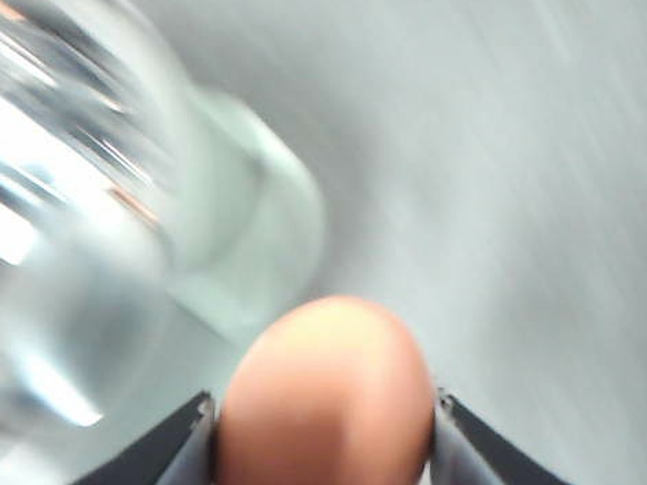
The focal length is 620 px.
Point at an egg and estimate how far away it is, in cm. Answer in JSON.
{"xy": [323, 438], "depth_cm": 10.6}
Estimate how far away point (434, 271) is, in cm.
32.2
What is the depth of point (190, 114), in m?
0.21
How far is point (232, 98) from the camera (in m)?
0.38
